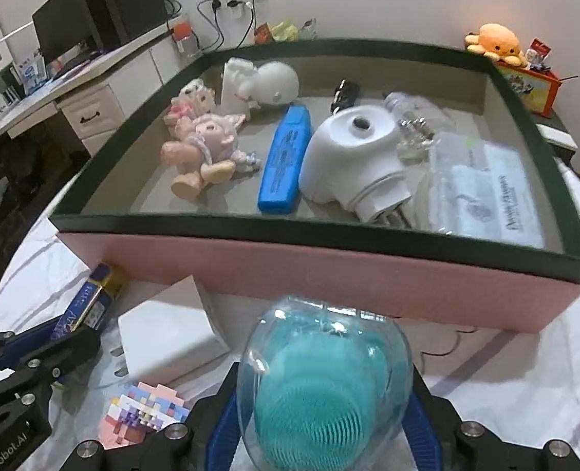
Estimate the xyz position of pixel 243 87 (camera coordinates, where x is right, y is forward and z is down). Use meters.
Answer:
(-0.039, 0.239, -0.123)

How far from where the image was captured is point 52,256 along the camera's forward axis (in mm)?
218

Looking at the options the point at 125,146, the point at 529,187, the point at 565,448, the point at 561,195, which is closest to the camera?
the point at 565,448

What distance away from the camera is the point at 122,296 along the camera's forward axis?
0.574 ft

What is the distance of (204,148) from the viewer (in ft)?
0.602

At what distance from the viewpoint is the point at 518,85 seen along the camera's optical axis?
0.760m

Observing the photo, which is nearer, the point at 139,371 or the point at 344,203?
the point at 139,371

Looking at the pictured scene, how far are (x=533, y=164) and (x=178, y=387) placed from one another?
0.220 m

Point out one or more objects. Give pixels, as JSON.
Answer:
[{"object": "dark monitor", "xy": [62, 24]}]

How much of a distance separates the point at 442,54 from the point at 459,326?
0.787ft

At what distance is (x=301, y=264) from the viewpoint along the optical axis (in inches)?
4.86

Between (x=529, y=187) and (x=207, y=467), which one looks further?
(x=529, y=187)

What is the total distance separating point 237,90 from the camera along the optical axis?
0.239 meters

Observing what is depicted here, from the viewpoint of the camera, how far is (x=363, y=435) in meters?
0.077

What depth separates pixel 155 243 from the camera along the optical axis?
0.139 meters

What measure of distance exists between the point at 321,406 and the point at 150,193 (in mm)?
211

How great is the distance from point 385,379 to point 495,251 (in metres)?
0.058

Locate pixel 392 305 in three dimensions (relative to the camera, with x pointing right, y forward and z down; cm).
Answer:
(4.4, 13.0, 3.0)
